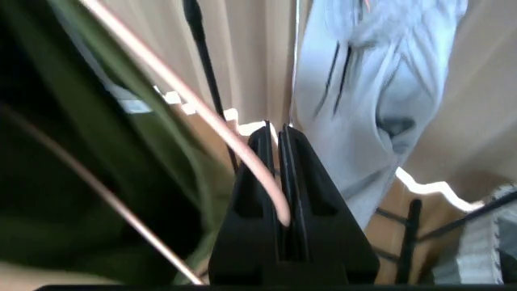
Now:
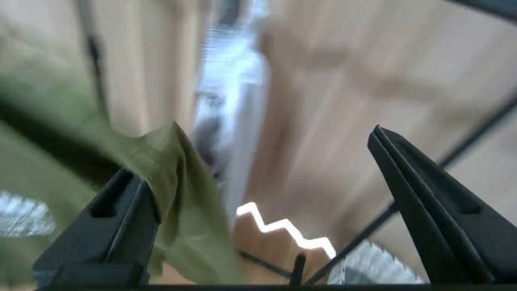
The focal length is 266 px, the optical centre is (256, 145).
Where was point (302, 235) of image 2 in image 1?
[415, 181]
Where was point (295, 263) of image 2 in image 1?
[410, 208]
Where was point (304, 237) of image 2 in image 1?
[417, 182]
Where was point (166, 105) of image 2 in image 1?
[256, 62]
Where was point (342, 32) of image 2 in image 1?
out of view
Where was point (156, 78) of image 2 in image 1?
[243, 35]
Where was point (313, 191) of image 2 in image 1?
[432, 133]
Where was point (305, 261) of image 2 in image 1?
[422, 206]
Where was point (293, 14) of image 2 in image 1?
out of view
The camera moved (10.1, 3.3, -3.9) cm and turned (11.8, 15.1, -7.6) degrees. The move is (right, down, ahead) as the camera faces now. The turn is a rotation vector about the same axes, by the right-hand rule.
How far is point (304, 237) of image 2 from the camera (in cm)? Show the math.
Same point in image 1: (417, 182)
Lens distortion: small
With the camera's turn undone = (417, 182) rotated by (-11.8, -15.1, 7.6) degrees = (329, 249)
Disparity in x = 329 − 304 = 25 px
Pixels from centre = 329 − 256 = 73 px
Depth = (focal length × move right − pixels from centre × move ahead) / disparity = (266 × 10.1 − 73 × (-3.9)) / 25 = (2686.6 − (-284.7)) / 25 = 2971.3 / 25 = 118.9 cm
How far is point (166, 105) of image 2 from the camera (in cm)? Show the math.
Same point in image 1: (256, 62)
Lens distortion: small
With the camera's turn undone = (256, 62) rotated by (-11.8, -15.1, 7.6) degrees = (193, 114)
Disparity in x = 193 − 166 = 27 px
Pixels from centre = 193 − 256 = -63 px
Depth = (focal length × move right − pixels from centre × move ahead) / disparity = (266 × 10.1 − (-63) × (-3.9)) / 27 = (2686.6 − 245.7) / 27 = 2440.9 / 27 = 90.4 cm
